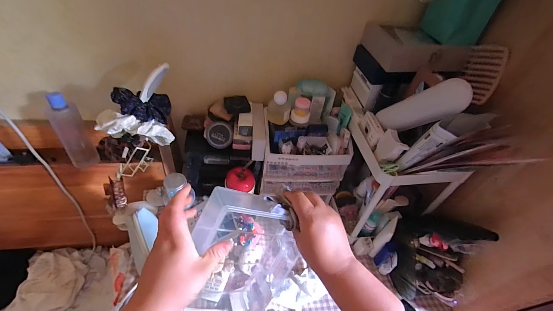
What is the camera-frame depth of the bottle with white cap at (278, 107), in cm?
58.5
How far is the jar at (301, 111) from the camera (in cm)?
59.1
